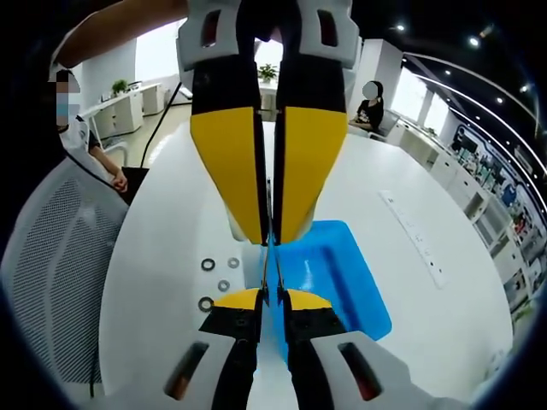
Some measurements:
3D dist pixel x=260, y=361 to pixel x=385, y=75 - 469 cm.
farther from viewpoint pixel x=134, y=184 vs pixel x=367, y=128 - Pixel x=367, y=128.
pixel x=267, y=69 minus pixel x=260, y=361 depth - 216 cm.
pixel x=193, y=85 distance from viewpoint - 5 cm.
camera-to-pixel x=123, y=234 distance - 22 cm.
